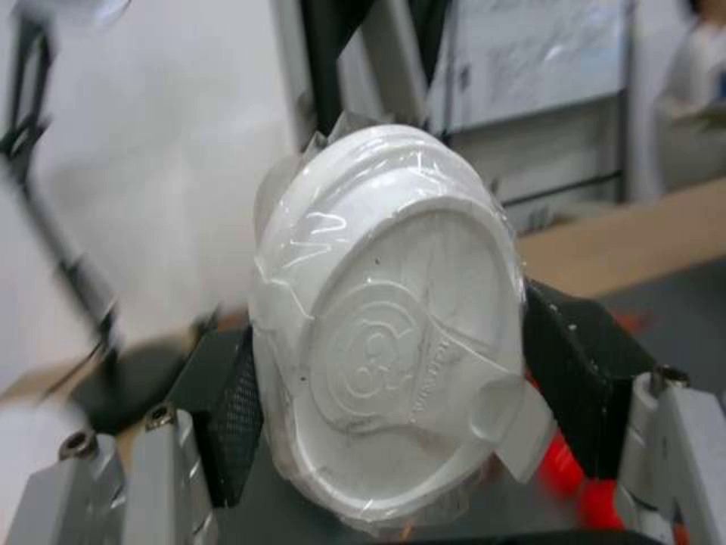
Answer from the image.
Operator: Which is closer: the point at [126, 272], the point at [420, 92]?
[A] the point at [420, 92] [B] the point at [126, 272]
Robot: B
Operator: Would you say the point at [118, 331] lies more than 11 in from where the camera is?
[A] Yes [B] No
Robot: A
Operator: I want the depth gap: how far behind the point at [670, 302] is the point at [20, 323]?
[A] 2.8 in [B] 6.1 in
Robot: B
